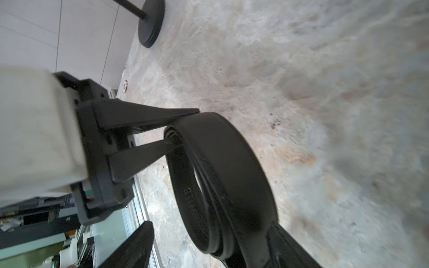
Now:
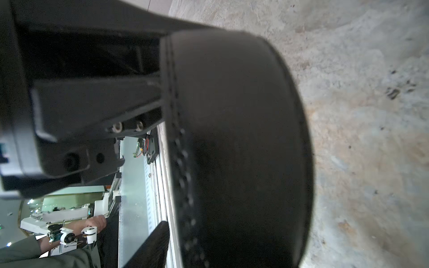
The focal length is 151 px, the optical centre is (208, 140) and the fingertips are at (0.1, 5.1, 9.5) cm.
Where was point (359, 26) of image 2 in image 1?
[254, 87]
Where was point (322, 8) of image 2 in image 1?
[236, 74]
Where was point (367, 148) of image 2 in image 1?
[268, 157]
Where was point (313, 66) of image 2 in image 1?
[236, 109]
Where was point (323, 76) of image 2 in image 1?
[242, 115]
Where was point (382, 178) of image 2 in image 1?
[276, 173]
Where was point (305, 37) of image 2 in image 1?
[230, 90]
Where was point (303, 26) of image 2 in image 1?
[228, 83]
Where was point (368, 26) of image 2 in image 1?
[257, 88]
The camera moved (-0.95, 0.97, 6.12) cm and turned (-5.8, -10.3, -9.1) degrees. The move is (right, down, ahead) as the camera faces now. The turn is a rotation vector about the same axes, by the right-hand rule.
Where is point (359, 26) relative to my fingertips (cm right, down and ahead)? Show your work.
Match in image 1: (254, 87)
Lens distortion: small
Corrected for the turn = (254, 87) rotated by (5.8, 10.3, 9.1) degrees = (299, 75)
Disparity in x = 299 - 359 = -60 px
Pixels from centre = 299 - 208 = 91 px
Depth = (focal length × move right - pixels from centre × move ahead) / disparity = (151 × (-0.95) - 91 × 6.12) / (-60) = (-143.45 - 556.92) / (-60) = -700.37 / (-60) = 11.7 cm
Right of the camera ≈ 11.7 cm
Down from the camera ≈ -8.3 cm
Offset = (right, down, depth) - fingertips = (11.7, -8.3, 11.7) - (0.1, 5.1, 9.5) = (11.6, -13.4, 2.2) cm
Between the fingers? no
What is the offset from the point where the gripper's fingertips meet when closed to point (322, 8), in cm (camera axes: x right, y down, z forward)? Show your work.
Match in image 1: (236, 74)
Lens distortion: small
Corrected for the turn = (236, 74) rotated by (5.8, 10.3, 9.1) degrees = (280, 58)
Disparity in y = 58 - 8 = 50 px
Pixels from centre = 58 - 140 = -82 px
Depth = (focal length × move down - pixels from centre × move ahead) / disparity = (151 × 0.97 - (-82) × 6.12) / 50 = (146.47 - (-501.84)) / 50 = 648.31 / 50 = 13.0 cm
Right of the camera ≈ 9.9 cm
Down from the camera ≈ -10.6 cm
Offset = (right, down, depth) - fingertips = (9.9, -10.6, 13.0) - (0.1, 5.1, 9.5) = (9.8, -15.7, 3.5) cm
Between the fingers? no
